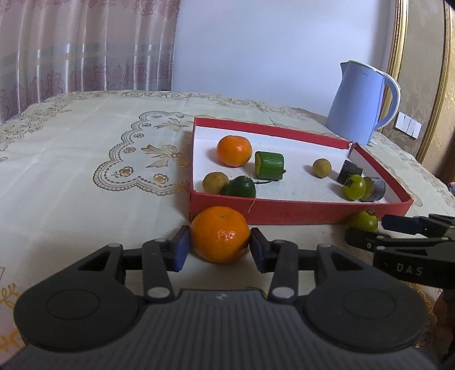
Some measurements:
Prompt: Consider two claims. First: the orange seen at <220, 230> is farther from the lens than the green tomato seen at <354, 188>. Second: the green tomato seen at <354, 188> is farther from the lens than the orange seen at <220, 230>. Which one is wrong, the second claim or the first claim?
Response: The first claim.

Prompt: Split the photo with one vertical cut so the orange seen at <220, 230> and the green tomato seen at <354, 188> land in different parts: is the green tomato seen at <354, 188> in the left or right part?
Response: Right.

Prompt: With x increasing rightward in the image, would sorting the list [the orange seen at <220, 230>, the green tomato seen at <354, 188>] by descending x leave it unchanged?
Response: No.

